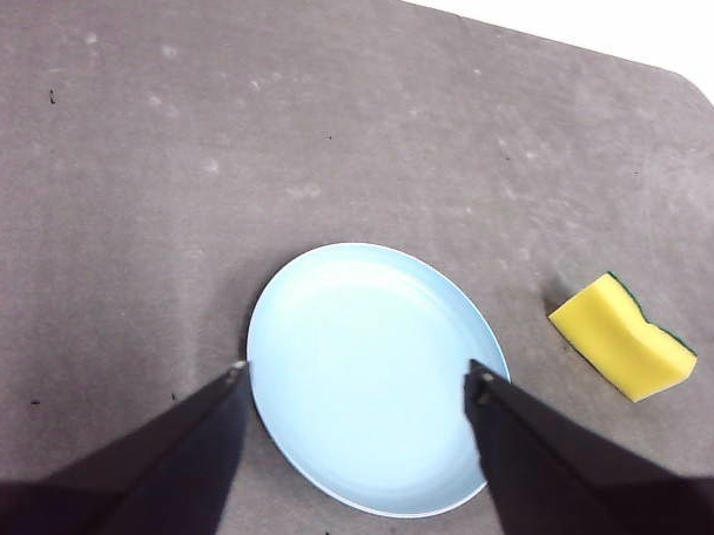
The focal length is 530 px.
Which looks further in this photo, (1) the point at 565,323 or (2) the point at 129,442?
(1) the point at 565,323

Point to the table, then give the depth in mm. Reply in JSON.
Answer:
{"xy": [152, 166], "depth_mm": 425}

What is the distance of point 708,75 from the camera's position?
1.03 m

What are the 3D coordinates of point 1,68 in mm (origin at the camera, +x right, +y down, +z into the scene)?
(-279, -157, 421)

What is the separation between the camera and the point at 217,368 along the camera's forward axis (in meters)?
0.35

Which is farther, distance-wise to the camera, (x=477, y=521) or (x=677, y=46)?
(x=677, y=46)

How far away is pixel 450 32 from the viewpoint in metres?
0.76

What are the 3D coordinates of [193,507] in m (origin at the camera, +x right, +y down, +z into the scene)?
(-0.029, 0.042, 0.094)

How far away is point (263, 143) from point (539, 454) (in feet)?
1.44

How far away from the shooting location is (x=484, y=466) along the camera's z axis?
0.12m

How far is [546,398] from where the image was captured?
1.459 feet

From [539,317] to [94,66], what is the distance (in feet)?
1.49

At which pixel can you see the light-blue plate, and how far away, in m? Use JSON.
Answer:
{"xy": [368, 378], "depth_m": 0.386}

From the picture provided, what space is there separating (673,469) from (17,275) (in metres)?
0.52

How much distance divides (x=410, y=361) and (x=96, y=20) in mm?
419

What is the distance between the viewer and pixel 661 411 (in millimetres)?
489

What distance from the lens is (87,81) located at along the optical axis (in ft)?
1.47

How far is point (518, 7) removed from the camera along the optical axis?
0.81 m

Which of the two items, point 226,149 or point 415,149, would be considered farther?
point 415,149
